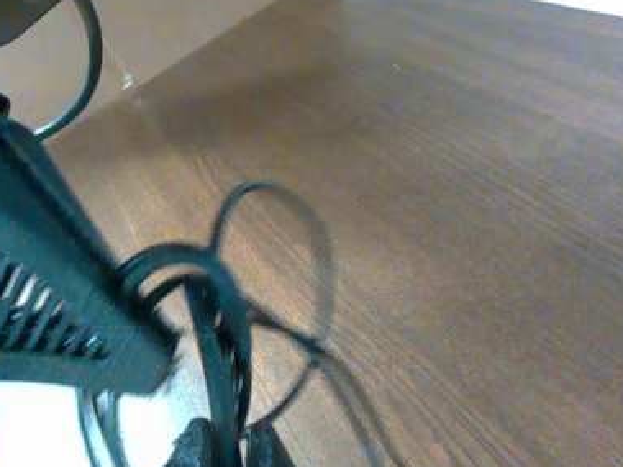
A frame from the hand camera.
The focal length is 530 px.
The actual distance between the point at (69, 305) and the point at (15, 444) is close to 396 millimetres.
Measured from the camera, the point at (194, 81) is 815 millimetres away.
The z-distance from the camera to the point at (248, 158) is 613 millimetres.
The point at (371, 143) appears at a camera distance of 558 millimetres.
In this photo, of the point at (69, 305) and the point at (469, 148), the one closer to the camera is the point at (69, 305).
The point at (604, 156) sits 450 millimetres from the camera.
